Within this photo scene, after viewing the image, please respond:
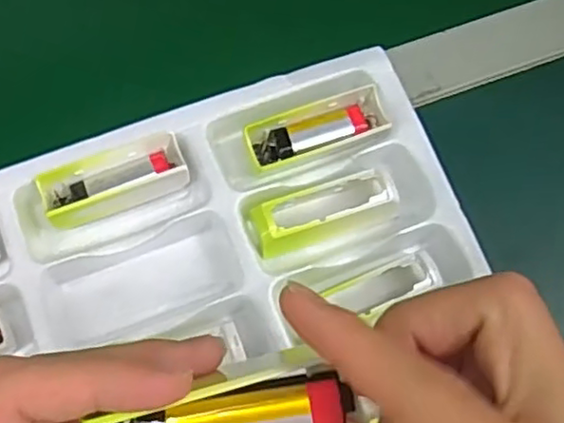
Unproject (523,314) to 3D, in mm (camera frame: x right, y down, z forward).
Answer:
(61, 26, 170)

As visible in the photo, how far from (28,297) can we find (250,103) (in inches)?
6.32

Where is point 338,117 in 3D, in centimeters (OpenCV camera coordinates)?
(3.2, -5.3, 37.5)

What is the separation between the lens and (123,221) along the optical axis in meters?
0.366

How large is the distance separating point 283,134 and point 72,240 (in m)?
0.132

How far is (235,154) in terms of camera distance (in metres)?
0.385

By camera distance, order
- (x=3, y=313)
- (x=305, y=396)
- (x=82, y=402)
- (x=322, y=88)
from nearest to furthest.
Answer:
1. (x=82, y=402)
2. (x=305, y=396)
3. (x=3, y=313)
4. (x=322, y=88)

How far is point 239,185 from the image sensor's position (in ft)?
1.247

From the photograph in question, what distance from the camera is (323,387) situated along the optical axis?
0.174m

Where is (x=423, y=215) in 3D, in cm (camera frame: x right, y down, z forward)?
(7.8, 0.2, 37.1)

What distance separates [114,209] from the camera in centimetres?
36.1

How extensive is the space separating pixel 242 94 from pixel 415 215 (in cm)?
11.9

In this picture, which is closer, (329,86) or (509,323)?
(509,323)

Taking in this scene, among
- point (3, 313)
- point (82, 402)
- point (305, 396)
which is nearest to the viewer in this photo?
point (82, 402)

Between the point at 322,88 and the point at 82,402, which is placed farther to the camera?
the point at 322,88

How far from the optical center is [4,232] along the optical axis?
34.2 cm

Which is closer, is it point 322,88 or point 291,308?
point 291,308

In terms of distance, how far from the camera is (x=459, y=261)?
13.99 inches

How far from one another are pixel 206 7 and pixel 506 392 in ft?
3.496

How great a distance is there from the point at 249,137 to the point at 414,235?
0.107 m

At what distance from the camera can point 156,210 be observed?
370 mm

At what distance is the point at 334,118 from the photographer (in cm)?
37.5

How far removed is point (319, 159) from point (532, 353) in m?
0.218
